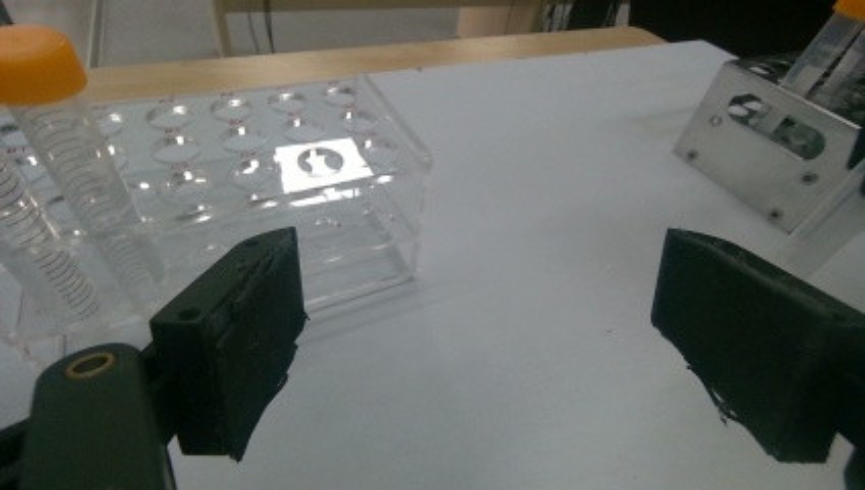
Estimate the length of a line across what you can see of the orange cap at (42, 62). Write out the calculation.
Physical span ~ 1.9 cm
Opposite edges: (42, 27), (42, 103)
Span in pixels = 103 - 27 = 76 px
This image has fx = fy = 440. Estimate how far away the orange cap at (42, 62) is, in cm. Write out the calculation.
Depth = focal length * physical span / span in pixels = 440 * 1.9 / 76 = 11.0 cm
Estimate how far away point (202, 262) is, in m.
0.167
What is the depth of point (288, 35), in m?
2.019
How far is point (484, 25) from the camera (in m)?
2.015
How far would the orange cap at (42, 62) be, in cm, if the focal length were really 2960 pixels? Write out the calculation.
Depth = focal length * physical span / span in pixels = 2960 * 1.9 / 76 = 74.0 cm
